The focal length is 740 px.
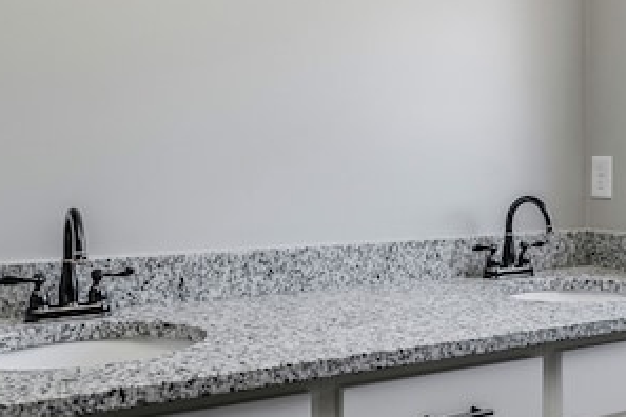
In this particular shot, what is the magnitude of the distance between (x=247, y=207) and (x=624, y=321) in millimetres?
860

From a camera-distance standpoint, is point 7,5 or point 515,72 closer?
point 7,5

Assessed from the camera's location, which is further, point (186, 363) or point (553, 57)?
point (553, 57)

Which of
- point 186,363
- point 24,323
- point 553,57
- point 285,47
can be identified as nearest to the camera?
point 186,363

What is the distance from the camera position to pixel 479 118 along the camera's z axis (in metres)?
2.02

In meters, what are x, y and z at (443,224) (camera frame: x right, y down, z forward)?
(0.36, 0.04, 1.99)

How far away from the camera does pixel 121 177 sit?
163 centimetres

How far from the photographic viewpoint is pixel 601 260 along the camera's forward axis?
6.95 ft

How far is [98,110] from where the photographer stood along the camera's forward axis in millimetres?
1606

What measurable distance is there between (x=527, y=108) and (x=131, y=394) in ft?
4.78

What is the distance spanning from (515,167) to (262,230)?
780 millimetres

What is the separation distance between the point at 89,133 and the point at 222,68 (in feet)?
1.07

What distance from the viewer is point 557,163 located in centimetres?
214

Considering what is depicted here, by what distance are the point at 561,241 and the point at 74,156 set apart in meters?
1.35

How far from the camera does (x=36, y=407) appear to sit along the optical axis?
1.00 m

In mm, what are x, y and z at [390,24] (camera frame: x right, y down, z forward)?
(204, -478, 1879)

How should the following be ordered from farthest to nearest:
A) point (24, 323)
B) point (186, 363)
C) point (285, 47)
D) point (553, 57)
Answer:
point (553, 57) > point (285, 47) > point (24, 323) > point (186, 363)

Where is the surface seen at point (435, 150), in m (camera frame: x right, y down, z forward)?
(0.33, -0.16, 1.96)

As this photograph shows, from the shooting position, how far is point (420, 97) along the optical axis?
1930 mm

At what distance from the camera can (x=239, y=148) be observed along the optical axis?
5.68ft

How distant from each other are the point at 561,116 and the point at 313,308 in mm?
1035

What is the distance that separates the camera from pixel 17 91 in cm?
155

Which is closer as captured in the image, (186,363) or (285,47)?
(186,363)
